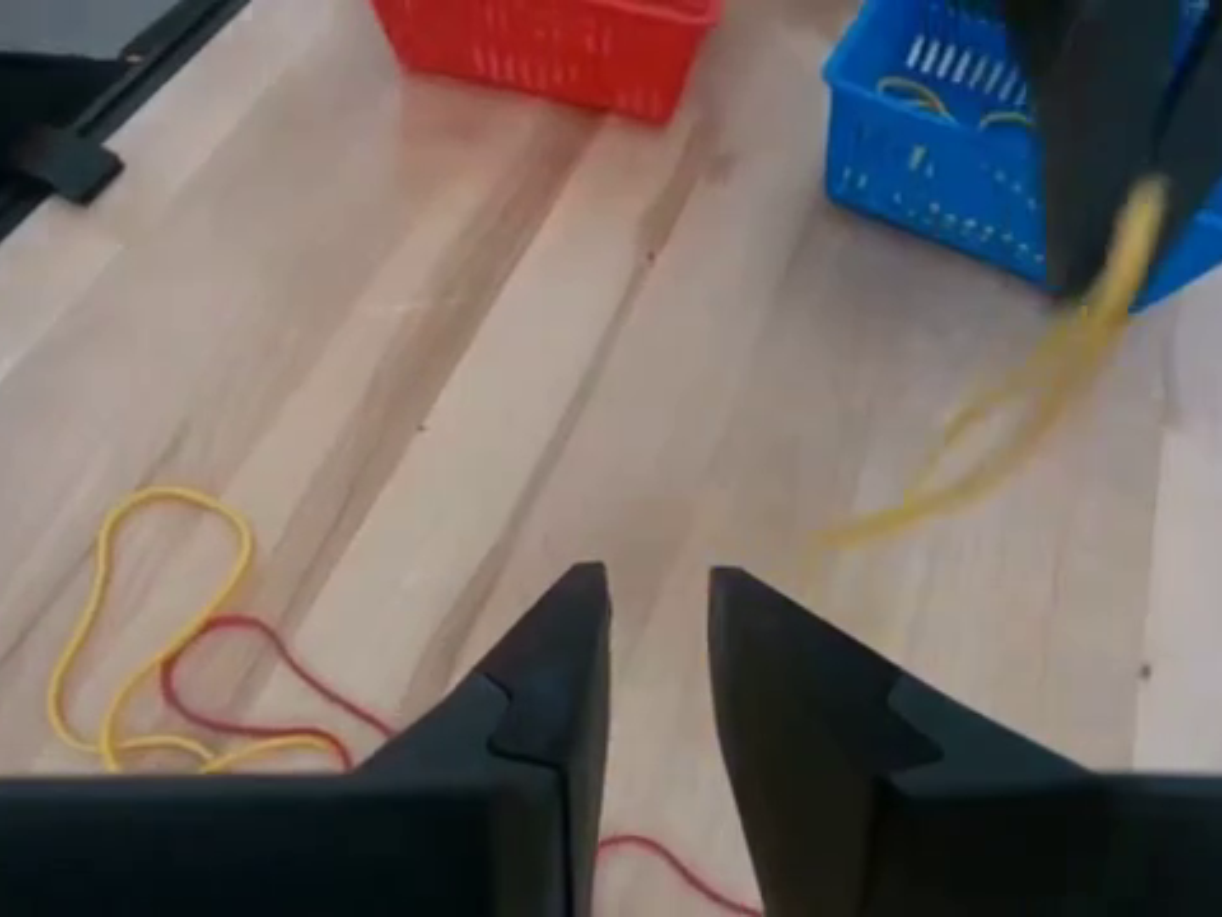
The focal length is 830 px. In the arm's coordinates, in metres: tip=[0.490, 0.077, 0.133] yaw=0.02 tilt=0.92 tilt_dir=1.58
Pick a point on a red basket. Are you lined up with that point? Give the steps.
Red basket: pixel (586, 52)
Where the gripper would land if lowered vertically: (615, 795)
Offset right in the image ≈ -0.009 m
Offset up in the image ≈ 0.266 m
Image right, in the arm's axes = (cos(yaw), sin(yaw)) = (cos(0.02), sin(0.02)) = (1.000, 0.020)
Image up, in the arm's axes = (-sin(yaw), cos(yaw)) = (-0.020, 1.000)
Move = offset right · image right + offset up · image up = -0.009 · (1.000, 0.020) + 0.266 · (-0.020, 1.000) = (-0.014, 0.266) m
New position = tip + move = (0.490, 0.077) + (-0.014, 0.266) = (0.476, 0.343) m
Distance to move = √((-0.014)² + 0.266²) = 0.266 m
Lined up (within 0.02 m)? 0.266 ≥ 0.02, so no
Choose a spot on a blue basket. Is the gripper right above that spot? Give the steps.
Blue basket: pixel (938, 174)
Where the gripper would land if lowered vertically: (615, 795)
Offset right in the image ≈ 0.115 m
Offset up in the image ≈ 0.198 m
Image right, in the arm's axes = (cos(yaw), sin(yaw)) = (cos(0.02), sin(0.02)) = (1.000, 0.020)
Image up, in the arm's axes = (-sin(yaw), cos(yaw)) = (-0.020, 1.000)
Move = offset right · image right + offset up · image up = 0.115 · (1.000, 0.020) + 0.198 · (-0.020, 1.000) = (0.111, 0.200) m
New position = tip + move = (0.490, 0.077) + (0.111, 0.200) = (0.601, 0.277) m
Distance to move = √(0.111² + 0.200²) = 0.229 m
Lined up (within 0.02 m)? 0.229 ≥ 0.02, so no
